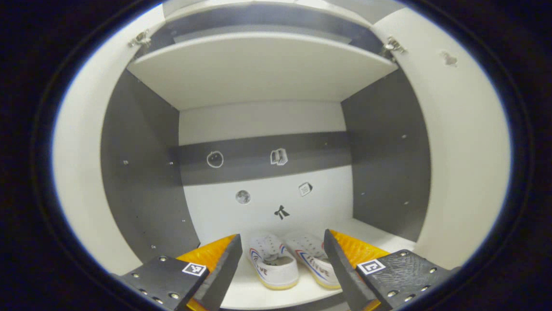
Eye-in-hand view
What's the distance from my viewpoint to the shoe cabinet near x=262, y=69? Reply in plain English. It's roughly 273 millimetres from the lens.
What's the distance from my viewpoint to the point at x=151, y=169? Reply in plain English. It's roughly 235 millimetres from the lens.
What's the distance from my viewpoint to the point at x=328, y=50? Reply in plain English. It's roughly 202 millimetres from the lens.
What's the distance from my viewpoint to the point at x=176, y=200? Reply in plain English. It's roughly 322 millimetres from the lens.
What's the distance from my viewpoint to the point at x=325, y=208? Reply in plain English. It's roughly 461 millimetres from the lens.
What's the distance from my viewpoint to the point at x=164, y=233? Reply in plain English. It's roughly 216 millimetres from the lens.
